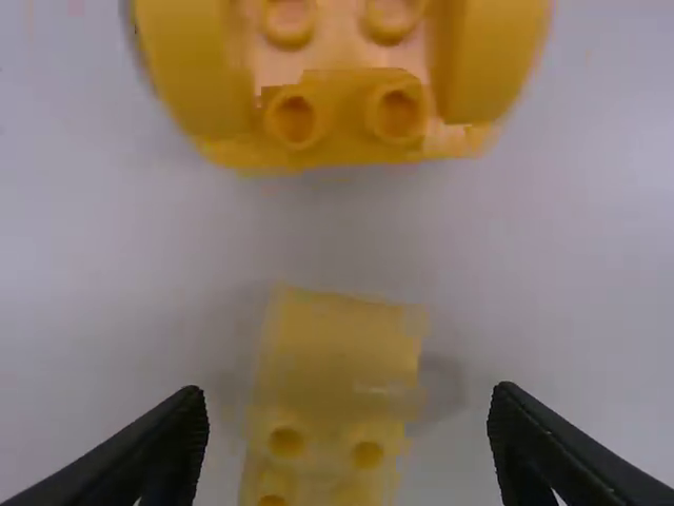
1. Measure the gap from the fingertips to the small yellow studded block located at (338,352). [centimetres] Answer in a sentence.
Distance is 1.4 centimeters.
